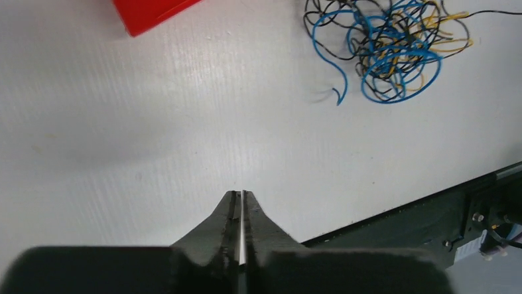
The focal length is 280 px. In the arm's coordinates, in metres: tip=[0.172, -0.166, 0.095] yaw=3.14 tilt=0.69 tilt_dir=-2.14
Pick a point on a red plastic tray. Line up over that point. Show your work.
Red plastic tray: at (144, 13)
Spot straight below the gripper: (200, 160)
Gap right in the picture ≈ -0.035 m
Gap up in the picture ≈ 0.093 m
Picture right, in the arm's axes = (cos(yaw), sin(yaw)) = (cos(3.14), sin(3.14)) = (-1.000, 0.002)
Picture up, in the arm's axes = (-sin(yaw), cos(yaw)) = (-0.002, -1.000)
Move = gap right * picture right + gap up * picture up = -0.035 * (-1.000, 0.002) + 0.093 * (-0.002, -1.000) = (0.035, -0.093) m
New position = tip + move = (0.172, -0.166) + (0.035, -0.093) = (0.207, -0.259) m
Distance to move = sqrt(0.035^2 + (-0.093)^2) = 0.099 m
Lined up to begin with (within 0.02 m)? 0.099 >= 0.02, so no
